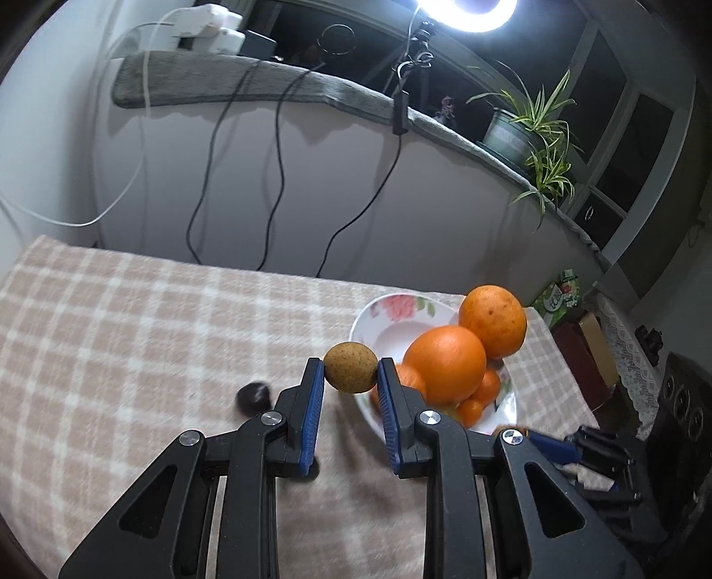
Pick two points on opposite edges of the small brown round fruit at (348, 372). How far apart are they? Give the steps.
Real size ≈ 2.4 cm
Edge pixels: (347, 393), (352, 342)
Size in the image = sqrt((352 - 347)^2 + (393 - 342)^2) = 51 px
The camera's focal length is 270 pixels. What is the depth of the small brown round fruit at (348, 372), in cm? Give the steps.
Depth = focal length * real size / size in the image = 270 * 2.4 / 51 = 12.7 cm
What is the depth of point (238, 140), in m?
0.309
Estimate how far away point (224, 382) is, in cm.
17.0
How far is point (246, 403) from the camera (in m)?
0.153
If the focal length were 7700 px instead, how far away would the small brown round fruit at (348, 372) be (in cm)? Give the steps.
Depth = focal length * real size / size in the image = 7700 * 2.4 / 51 = 362.4 cm
